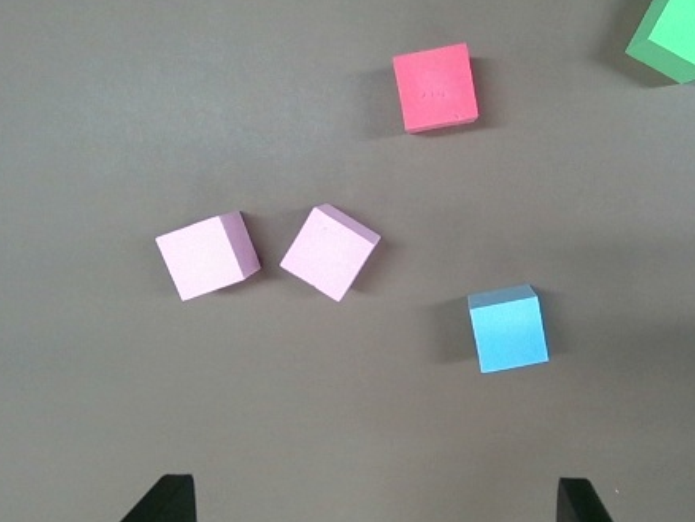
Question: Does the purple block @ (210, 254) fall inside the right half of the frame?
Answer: No

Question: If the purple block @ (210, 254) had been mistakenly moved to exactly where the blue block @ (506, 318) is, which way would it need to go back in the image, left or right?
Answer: Left

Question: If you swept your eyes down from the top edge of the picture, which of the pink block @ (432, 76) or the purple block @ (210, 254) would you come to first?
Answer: The pink block

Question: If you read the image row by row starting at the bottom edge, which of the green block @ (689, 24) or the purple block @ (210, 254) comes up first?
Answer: The purple block

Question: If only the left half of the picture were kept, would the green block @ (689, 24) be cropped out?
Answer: Yes

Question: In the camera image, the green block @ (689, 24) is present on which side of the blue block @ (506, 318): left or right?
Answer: Right

